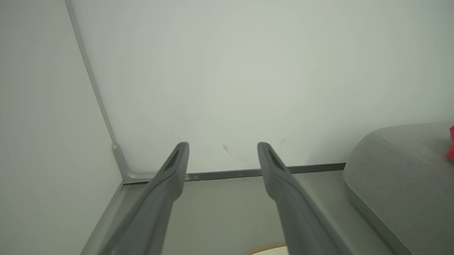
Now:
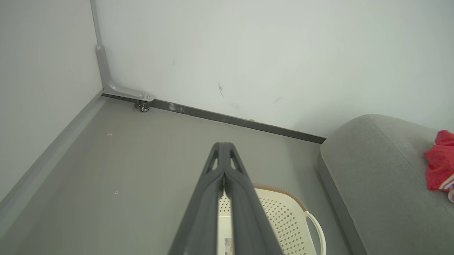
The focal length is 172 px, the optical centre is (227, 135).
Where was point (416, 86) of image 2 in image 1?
[408, 87]
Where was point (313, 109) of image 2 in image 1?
[320, 140]
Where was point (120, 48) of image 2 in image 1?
[132, 142]
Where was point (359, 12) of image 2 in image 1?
[322, 51]
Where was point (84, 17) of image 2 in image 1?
[100, 128]
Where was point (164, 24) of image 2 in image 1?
[164, 113]
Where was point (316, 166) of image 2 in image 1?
[347, 196]
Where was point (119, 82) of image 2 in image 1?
[137, 169]
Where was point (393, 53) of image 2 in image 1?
[370, 69]
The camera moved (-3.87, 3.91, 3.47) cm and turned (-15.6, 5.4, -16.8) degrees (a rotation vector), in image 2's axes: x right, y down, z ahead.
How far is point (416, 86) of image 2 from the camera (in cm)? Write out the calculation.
Match in image 1: (408, 87)
Lens distortion: too large to triangulate
Depth by eye ≈ 72.6 cm
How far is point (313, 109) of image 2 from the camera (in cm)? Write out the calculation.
Match in image 1: (320, 140)
Lens distortion: small
Without the rotation = (320, 140) rotated by (15.6, -5.4, 16.8) degrees = (302, 118)
Shift in x = 302 - 313 = -11 px
Pixels from centre = 302 - 227 = 75 px
Depth = (focal length * move right - pixels from centre * move ahead) / shift = (172 * (-3.87) - 75 * 3.47) / (-11) = (-665.64 - 260.25) / (-11) = -925.89 / (-11) = 84.2 cm
